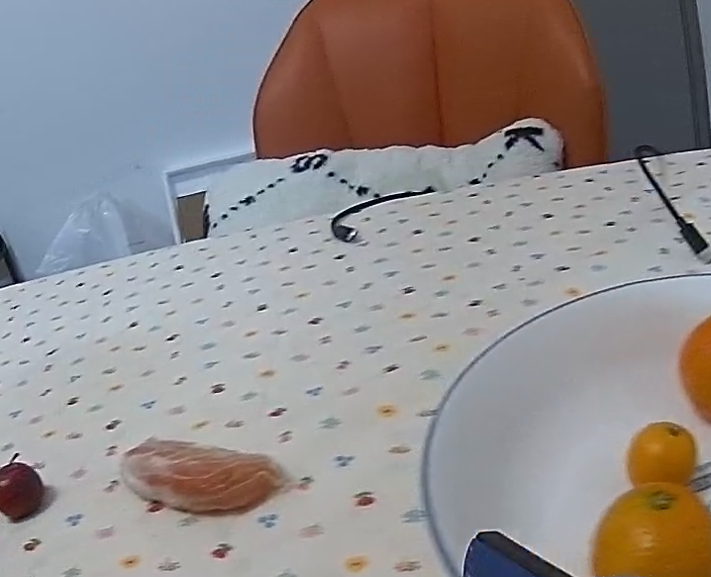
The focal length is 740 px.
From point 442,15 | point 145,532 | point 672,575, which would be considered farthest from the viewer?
point 442,15

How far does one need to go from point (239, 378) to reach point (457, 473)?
0.567ft

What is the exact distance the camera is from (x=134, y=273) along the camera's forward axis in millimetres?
544

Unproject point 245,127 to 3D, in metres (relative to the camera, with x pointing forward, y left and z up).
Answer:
(1.750, 0.258, 0.393)

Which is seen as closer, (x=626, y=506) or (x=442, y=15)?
(x=626, y=506)

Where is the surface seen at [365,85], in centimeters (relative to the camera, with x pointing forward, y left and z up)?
(96.9, -2.0, 27.2)

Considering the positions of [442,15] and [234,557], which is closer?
[234,557]

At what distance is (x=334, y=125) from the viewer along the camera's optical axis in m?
0.979

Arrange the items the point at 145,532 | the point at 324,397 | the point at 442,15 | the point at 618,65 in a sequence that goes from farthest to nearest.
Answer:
the point at 618,65 > the point at 442,15 > the point at 324,397 > the point at 145,532

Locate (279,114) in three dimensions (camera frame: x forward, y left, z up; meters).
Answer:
(0.971, 0.096, 0.234)

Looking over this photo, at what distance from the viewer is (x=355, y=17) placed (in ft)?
3.159

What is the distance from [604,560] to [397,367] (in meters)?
0.170

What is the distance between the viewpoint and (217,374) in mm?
375

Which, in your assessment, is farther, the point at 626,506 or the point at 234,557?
the point at 234,557

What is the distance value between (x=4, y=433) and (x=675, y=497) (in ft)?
1.094

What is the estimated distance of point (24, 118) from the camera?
172.4cm

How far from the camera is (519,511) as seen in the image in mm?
228

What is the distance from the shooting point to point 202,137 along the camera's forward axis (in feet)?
5.765

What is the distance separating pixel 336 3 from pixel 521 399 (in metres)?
0.845

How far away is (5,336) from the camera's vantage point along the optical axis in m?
0.487

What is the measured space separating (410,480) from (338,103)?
2.556 feet

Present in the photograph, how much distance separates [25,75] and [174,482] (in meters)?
1.709

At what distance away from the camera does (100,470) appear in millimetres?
315
